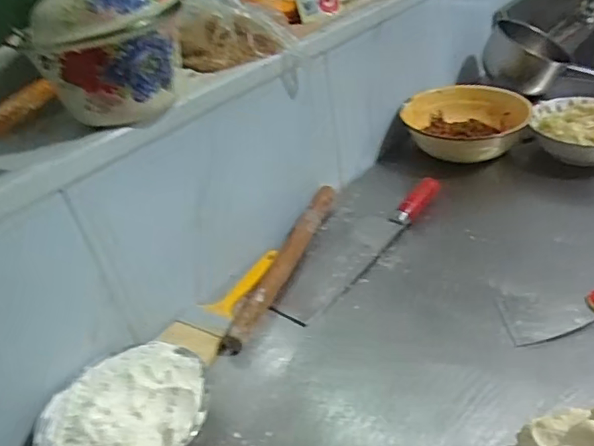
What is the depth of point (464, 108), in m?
0.871
